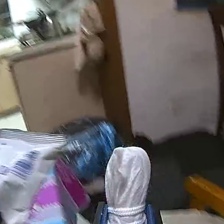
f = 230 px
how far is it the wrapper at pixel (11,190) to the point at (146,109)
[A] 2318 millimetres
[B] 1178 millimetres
B

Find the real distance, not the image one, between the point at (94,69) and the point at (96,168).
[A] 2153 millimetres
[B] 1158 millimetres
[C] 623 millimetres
C

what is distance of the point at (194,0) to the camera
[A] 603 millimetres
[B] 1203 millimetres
B

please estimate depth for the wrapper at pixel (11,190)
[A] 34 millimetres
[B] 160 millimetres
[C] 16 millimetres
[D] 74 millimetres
B

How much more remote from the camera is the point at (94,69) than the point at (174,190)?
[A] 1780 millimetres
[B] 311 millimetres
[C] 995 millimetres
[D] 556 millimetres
D

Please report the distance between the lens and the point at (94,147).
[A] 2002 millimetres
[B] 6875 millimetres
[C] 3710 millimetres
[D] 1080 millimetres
D

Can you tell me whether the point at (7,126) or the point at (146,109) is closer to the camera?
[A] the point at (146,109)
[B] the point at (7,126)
A

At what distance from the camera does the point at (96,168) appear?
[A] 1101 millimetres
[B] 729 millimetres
A

